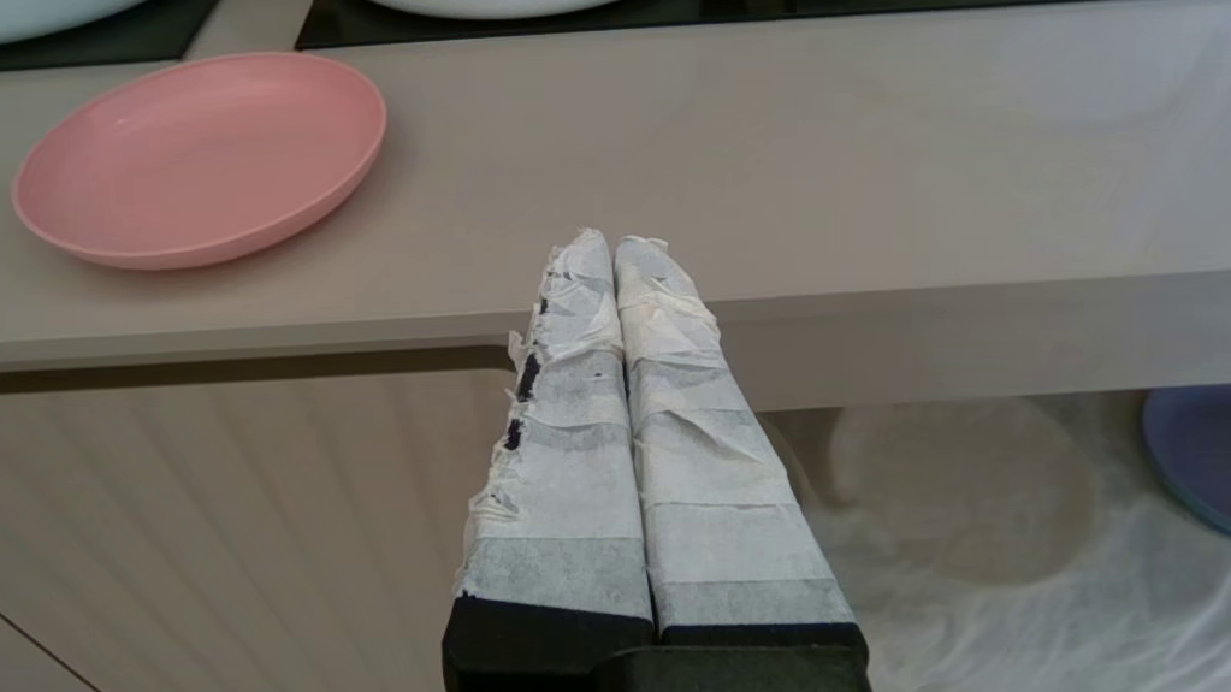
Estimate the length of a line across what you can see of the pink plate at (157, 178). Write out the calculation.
Real size ≈ 19.1 cm
Edge pixels: (24, 223), (384, 103)
Apparent size = √((384 − 24)² + (223 − 103)²) = 379 px
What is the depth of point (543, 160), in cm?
44.2
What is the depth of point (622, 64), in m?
0.511
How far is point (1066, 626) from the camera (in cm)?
65.7
